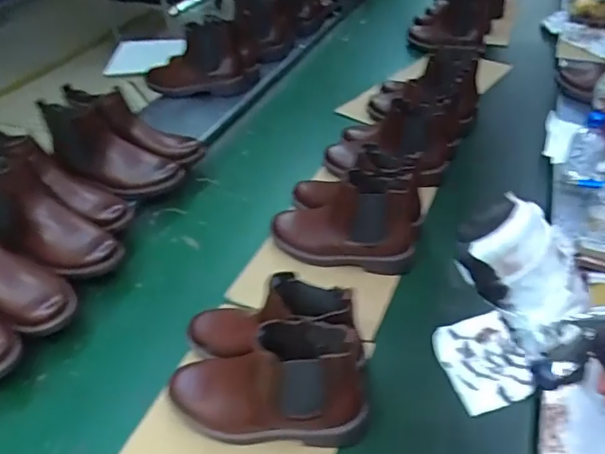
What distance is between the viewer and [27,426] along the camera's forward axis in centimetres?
67.5

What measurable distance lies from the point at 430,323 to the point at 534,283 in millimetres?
323

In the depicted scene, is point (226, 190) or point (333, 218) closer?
point (333, 218)

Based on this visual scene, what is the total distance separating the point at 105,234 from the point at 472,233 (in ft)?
2.064

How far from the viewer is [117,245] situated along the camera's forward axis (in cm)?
85.7

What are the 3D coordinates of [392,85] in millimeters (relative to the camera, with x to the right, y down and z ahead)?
(234, -370, 1298)

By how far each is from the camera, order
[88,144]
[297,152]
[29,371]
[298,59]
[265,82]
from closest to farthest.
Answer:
1. [29,371]
2. [88,144]
3. [297,152]
4. [265,82]
5. [298,59]

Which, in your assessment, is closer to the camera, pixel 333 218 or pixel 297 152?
pixel 333 218

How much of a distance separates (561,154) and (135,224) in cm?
87.9

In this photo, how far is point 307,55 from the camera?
5.382 ft

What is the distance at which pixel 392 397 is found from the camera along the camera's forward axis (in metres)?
0.654

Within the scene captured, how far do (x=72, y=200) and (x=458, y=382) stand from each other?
71.7cm

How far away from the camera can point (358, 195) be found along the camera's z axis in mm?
773

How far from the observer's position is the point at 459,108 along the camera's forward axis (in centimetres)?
107.3

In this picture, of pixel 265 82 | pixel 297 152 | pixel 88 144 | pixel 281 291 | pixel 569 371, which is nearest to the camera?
pixel 569 371

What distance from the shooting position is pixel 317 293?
0.627 metres

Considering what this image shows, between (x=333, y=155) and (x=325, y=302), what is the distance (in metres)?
0.511

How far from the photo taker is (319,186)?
972mm

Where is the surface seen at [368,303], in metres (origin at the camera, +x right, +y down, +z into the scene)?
(0.106, 0.121, 0.793)

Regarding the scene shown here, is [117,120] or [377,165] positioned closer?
[377,165]

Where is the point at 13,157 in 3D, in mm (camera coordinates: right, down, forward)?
(-488, -118, 907)

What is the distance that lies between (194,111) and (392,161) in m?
0.688

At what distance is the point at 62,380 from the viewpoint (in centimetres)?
74.7
